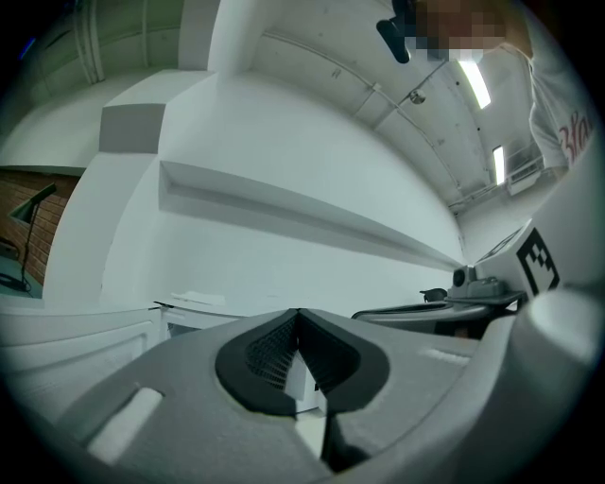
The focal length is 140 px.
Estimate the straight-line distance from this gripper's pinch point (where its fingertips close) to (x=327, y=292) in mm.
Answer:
652

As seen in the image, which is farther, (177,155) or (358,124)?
(358,124)

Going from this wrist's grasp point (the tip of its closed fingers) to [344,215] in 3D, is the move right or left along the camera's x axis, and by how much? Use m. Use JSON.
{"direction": "right", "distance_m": 0.235}

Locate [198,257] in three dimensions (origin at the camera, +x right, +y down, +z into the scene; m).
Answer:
(-0.419, 0.079, 0.514)

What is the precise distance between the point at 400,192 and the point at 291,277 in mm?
1277

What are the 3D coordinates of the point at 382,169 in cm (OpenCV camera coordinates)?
(76.1, -64.1, 114.4)

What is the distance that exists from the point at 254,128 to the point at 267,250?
2.198 feet

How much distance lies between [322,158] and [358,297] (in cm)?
86.3

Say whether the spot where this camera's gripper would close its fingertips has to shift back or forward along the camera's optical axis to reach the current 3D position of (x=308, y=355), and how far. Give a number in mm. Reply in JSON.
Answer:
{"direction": "back", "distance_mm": 25}

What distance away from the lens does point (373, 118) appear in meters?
1.45

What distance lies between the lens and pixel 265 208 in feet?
2.32

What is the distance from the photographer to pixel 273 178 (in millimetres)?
587

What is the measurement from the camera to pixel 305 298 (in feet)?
2.13

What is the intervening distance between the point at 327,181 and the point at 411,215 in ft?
3.18

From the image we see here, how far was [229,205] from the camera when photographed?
0.63 metres

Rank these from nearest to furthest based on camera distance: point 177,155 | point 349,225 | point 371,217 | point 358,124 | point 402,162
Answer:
point 177,155 < point 371,217 < point 349,225 < point 358,124 < point 402,162

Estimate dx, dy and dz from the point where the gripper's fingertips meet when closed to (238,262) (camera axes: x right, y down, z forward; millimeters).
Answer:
(-273, 49, 468)

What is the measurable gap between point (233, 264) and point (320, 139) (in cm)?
95.3

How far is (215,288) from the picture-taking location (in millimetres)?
506

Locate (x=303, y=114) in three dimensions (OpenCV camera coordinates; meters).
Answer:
(0.027, -0.975, 0.914)

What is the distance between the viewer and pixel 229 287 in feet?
1.74

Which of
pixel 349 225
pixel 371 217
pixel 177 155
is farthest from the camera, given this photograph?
pixel 349 225

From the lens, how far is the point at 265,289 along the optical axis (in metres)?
0.59

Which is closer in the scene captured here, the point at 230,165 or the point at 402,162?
the point at 230,165

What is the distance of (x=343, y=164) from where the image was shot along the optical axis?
866 millimetres

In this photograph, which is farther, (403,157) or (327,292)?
(403,157)

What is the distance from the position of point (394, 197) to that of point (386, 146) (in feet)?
3.48
